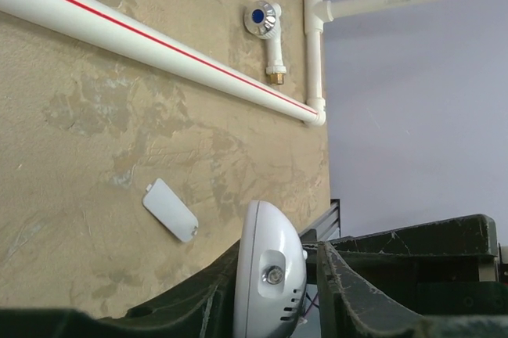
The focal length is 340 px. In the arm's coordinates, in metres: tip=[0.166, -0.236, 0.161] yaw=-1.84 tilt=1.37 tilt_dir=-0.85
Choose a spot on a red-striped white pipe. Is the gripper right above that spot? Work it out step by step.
Red-striped white pipe: at (82, 19)
Going straight down, the gripper lands at: (58, 240)
Gap right in the picture ≈ -0.018 m (measured in the arm's xy plane; from this camera angle, the point appears right of the landing spot)
Gap up in the picture ≈ 0.125 m
Picture right, in the arm's axes = (cos(yaw), sin(yaw)) = (cos(-1.84), sin(-1.84)) = (-0.266, -0.964)
Picture up, in the arm's axes = (-sin(yaw), cos(yaw)) = (0.964, -0.266)
Move = gap right × picture right + gap up × picture up = -0.018 × (-0.266, -0.964) + 0.125 × (0.964, -0.266) = (0.125, -0.016) m
Goal = tip + move = (0.166, -0.236) + (0.125, -0.016) = (0.291, -0.252) m
Length of the move = √(0.125² + (-0.016)²) = 0.126 m
Lined up (within 0.02 m)? 0.126 ≥ 0.02, so no
